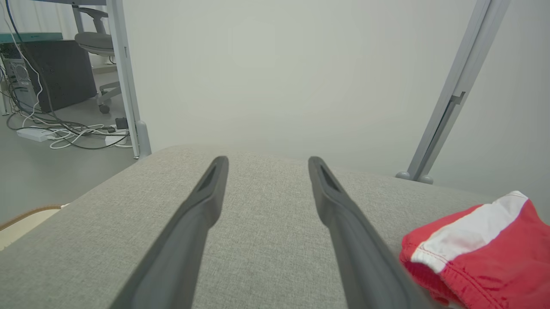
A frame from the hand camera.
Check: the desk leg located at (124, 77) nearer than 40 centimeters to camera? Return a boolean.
False
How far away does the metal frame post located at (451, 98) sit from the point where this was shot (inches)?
Maybe 21.9 inches.
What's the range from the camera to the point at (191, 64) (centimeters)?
About 70.1 centimeters.
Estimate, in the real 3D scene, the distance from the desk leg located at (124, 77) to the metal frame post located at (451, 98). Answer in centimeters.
It's about 108.9 centimeters.
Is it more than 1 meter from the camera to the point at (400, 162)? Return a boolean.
False
